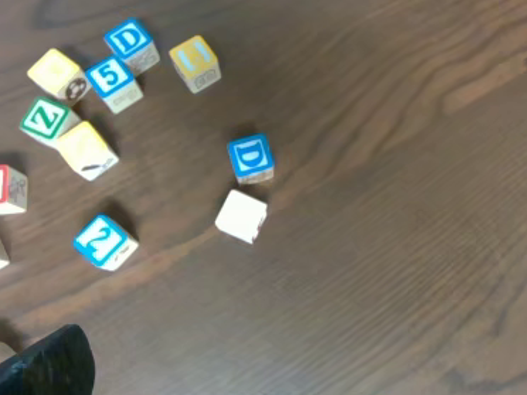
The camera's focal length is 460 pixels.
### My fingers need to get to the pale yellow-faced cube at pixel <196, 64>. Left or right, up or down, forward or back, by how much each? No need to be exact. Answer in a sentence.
The end effector reaches the pale yellow-faced cube at pixel <196, 64> with its fingertips after moving 102 mm to the left, 7 mm up and 327 mm forward.

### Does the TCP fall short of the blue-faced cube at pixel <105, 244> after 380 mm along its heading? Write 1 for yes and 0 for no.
0

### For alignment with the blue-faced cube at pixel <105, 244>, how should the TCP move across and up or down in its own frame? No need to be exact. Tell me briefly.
Shift 157 mm to the left and 108 mm down.

